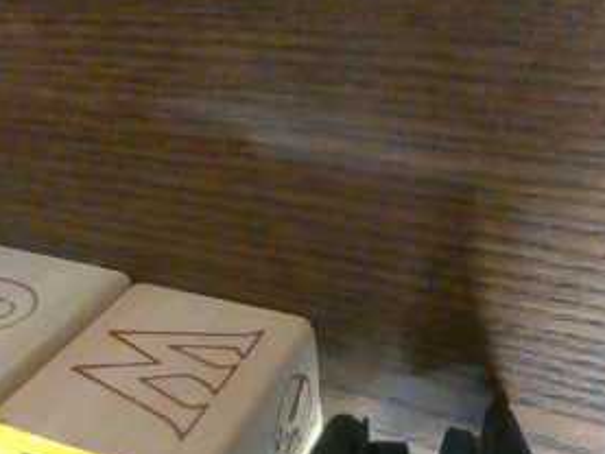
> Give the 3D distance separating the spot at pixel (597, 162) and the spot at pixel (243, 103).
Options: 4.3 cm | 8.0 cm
4.3 cm
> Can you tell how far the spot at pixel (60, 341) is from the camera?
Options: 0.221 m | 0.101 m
0.101 m
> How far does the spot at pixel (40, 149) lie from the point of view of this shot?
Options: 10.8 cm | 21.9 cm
10.8 cm
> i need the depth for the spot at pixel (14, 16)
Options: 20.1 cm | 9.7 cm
9.7 cm
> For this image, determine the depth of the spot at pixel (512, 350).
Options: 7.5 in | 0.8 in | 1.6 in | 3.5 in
3.5 in
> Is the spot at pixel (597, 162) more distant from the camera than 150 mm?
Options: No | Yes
No
